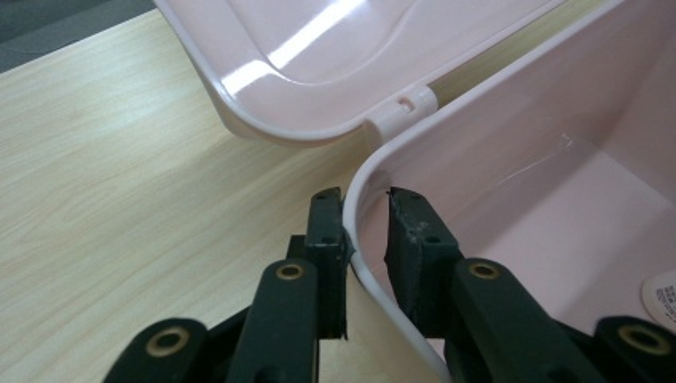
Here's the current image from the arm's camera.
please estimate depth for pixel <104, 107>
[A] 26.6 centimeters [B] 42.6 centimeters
A
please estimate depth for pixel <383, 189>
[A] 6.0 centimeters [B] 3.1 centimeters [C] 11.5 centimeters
C
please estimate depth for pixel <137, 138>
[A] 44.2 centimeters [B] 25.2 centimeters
B
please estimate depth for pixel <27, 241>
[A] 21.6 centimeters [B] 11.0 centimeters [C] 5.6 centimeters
A
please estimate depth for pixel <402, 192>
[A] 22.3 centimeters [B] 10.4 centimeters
B
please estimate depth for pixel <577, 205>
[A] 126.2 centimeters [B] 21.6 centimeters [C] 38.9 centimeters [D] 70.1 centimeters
B
